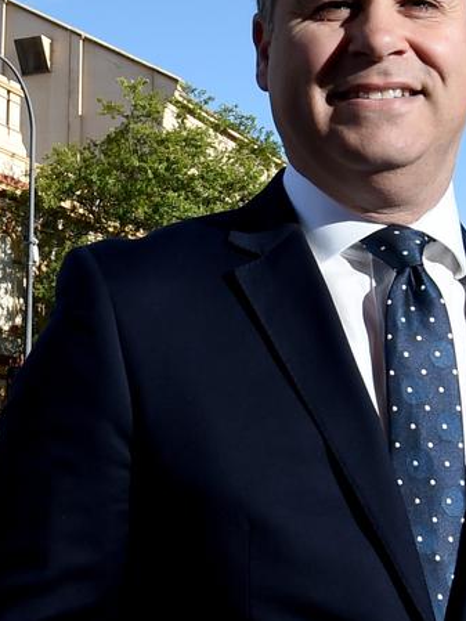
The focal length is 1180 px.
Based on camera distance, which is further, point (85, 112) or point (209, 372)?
point (85, 112)

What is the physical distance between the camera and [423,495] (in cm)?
167

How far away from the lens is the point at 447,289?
1932 millimetres

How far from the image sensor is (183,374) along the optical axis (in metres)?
1.68

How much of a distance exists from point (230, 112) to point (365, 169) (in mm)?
30165

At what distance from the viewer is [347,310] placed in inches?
71.6

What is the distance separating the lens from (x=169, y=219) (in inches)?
1111

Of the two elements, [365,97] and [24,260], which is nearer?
[365,97]

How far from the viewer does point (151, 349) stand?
169 cm

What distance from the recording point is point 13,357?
103 feet

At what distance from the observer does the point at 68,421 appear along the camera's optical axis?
1.65 m

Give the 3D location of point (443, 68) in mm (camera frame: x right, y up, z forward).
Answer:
(328, 377, 1842)

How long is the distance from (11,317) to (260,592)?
30787 millimetres

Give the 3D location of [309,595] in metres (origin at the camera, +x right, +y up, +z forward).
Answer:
(0.10, -0.38, 1.56)

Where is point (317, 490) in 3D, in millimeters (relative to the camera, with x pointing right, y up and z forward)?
(116, -247, 1603)

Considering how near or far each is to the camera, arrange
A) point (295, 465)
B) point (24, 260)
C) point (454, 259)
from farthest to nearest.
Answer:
point (24, 260), point (454, 259), point (295, 465)

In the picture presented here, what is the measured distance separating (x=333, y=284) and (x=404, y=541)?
444mm

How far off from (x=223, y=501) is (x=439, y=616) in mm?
349

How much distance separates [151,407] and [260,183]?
29581 millimetres

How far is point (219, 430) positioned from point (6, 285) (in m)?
30.6

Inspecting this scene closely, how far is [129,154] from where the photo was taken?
97.5ft

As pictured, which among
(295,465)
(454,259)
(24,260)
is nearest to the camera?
(295,465)
